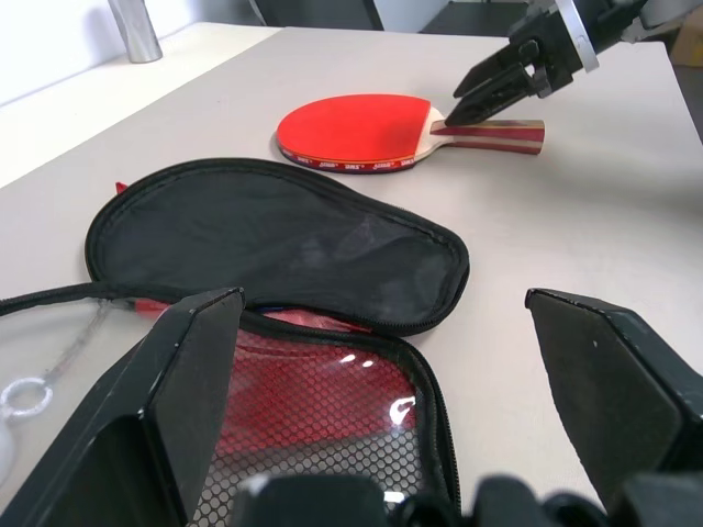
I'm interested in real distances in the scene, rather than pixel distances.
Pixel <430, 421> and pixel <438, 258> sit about 11.5 centimetres from each other.
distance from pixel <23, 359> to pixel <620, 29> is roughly 44.6 centimetres
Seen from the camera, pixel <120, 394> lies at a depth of 6.1 centimetres.
